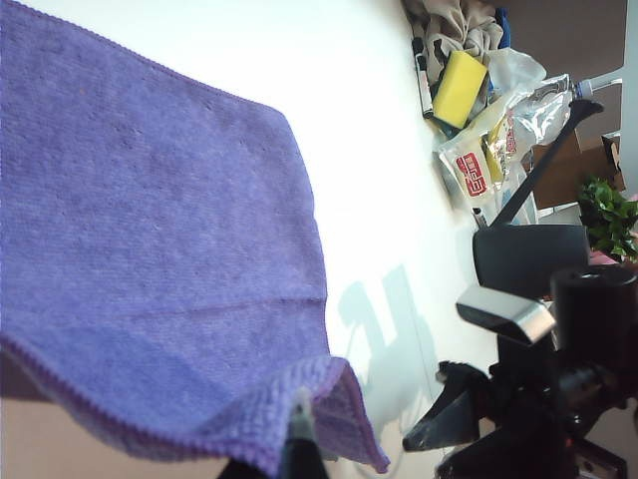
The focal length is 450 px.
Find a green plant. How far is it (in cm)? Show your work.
Position in the image: (608, 215)
Edges: (608, 183), (608, 254)
Span in the image = 254 - 183 = 71 px
True span: about 20.8 cm
Depth = focal length * true span / span in the image = 450 * 20.8 / 71 = 131.8 cm
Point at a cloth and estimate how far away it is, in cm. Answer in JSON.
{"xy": [164, 276], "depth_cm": 25.5}
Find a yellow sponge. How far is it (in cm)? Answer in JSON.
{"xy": [464, 74], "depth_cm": 71.0}
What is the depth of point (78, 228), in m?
0.220
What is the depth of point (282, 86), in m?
0.399
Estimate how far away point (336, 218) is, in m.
0.428
